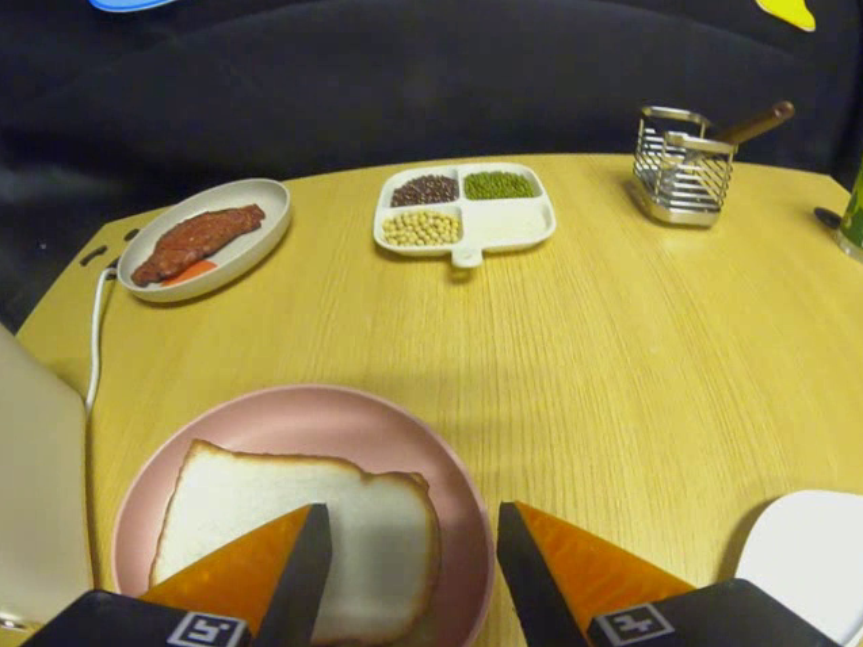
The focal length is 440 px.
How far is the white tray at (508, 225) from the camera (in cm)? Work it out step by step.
Real span ≈ 16.1 cm
Edges: (373, 221), (553, 210)
Span in pixels = √((553 - 373)² + (221 - 210)²) = 180 px
Depth = focal length × real span / span in pixels = 440 × 16.1 / 180 = 39.4 cm
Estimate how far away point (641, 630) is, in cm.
6.2
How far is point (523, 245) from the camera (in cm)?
34.2
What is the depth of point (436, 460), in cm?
20.5
